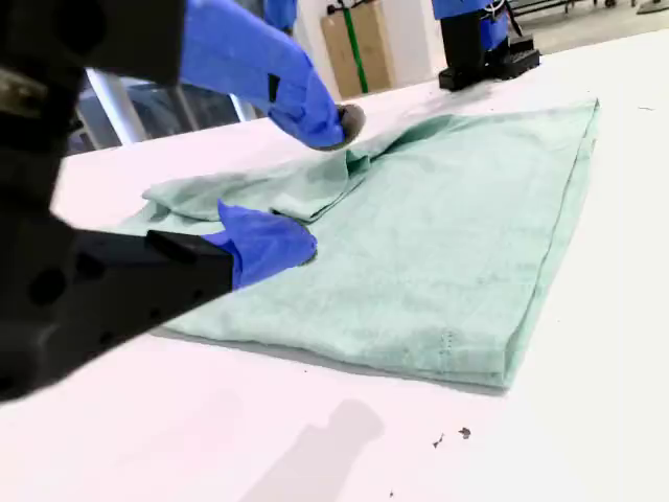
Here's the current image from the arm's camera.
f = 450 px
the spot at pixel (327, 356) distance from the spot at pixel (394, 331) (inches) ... 1.0
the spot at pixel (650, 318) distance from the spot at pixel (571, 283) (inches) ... 1.1
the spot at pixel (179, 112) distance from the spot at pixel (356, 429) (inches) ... 76.4
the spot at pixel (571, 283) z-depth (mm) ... 158
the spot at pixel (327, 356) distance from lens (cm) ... 15.6
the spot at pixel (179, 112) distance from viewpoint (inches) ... 71.6
